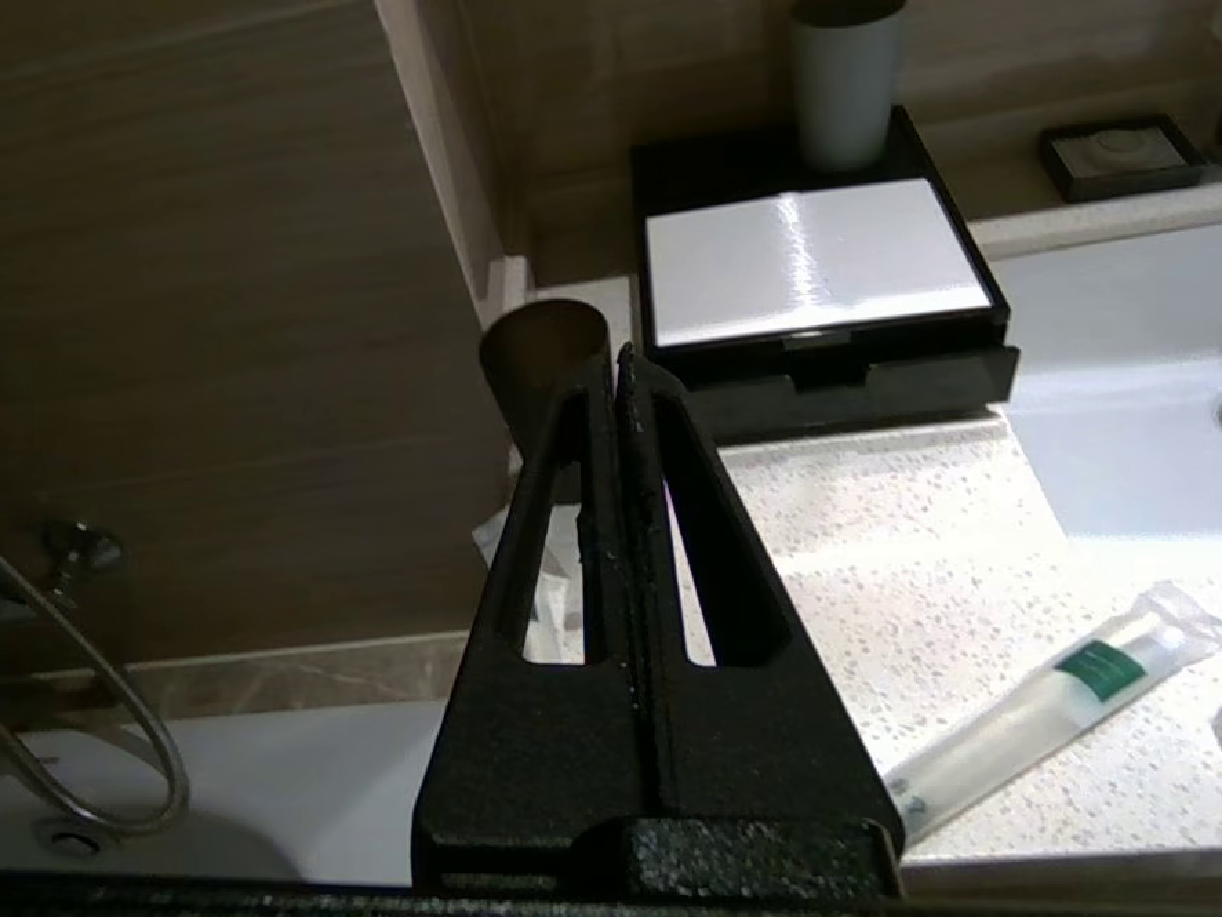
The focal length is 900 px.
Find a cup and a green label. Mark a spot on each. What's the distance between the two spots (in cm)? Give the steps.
Cup: pixel (842, 15), depth ≈ 61.8 cm
Green label: pixel (1098, 663), depth ≈ 41.4 cm
Offset in the image plane ≈ 40.2 cm
Depth offset = 61.8 - 41.4 = 20.4 cm
Distance = √(offset in the image plane² + depth offset²) = √(40.2² + 20.4²) = 45.1 cm
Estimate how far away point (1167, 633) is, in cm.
42.2
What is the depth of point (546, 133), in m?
0.73
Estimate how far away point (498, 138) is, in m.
0.73
